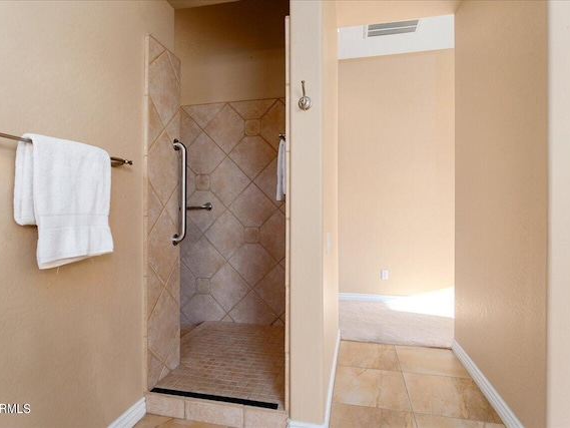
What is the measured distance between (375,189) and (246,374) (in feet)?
9.26

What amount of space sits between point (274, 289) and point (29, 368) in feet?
6.11

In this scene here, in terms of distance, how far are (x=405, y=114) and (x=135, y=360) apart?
12.2ft

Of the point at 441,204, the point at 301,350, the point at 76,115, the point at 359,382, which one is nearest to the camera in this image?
the point at 76,115

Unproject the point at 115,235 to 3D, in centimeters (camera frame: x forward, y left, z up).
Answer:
(153, 78, -10)

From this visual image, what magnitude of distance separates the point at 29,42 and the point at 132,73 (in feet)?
1.76

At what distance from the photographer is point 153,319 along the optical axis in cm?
178

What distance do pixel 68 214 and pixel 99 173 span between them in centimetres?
21

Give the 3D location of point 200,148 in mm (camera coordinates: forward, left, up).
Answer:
(2910, 741, 572)

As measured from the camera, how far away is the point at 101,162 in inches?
51.6

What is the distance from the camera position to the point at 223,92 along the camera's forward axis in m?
2.85

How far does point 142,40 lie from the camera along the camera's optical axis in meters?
1.70

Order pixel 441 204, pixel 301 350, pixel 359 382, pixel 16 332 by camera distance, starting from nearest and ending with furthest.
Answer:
pixel 16 332, pixel 301 350, pixel 359 382, pixel 441 204

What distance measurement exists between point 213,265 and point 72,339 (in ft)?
5.29

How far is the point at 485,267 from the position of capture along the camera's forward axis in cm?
198

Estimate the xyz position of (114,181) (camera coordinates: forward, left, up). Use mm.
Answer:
(1507, 779, 147)

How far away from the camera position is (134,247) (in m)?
1.66

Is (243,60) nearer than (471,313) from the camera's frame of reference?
No

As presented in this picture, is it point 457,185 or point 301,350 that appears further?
point 457,185

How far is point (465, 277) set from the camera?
2319 mm

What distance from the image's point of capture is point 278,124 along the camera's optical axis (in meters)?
2.77

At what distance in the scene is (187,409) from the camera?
1.67 metres

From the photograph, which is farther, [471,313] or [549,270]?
[471,313]
